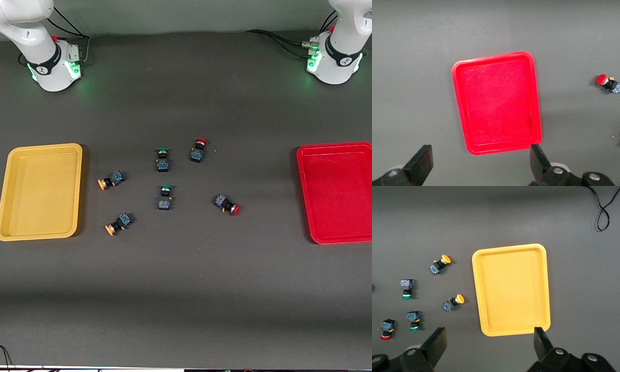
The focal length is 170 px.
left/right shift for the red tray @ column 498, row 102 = 3.0 cm to the right.
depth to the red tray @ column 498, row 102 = 58.3 cm.
